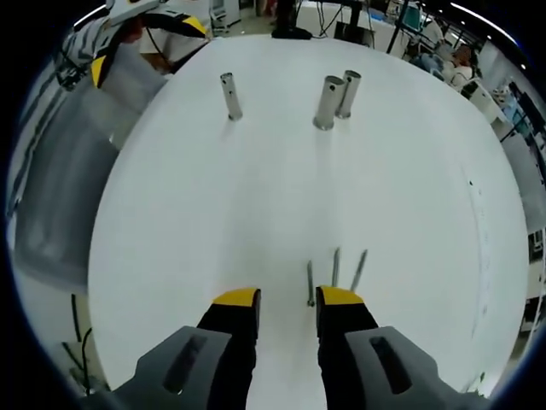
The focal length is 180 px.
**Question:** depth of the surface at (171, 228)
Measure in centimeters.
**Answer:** about 15.2 cm

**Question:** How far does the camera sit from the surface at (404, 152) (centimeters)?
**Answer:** about 18.8 cm

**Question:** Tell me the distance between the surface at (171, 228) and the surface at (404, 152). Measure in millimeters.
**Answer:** about 284 mm

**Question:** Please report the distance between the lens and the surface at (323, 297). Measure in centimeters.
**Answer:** about 9.3 cm

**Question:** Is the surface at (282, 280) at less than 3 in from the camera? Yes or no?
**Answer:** no

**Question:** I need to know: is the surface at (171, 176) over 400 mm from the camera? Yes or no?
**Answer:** no

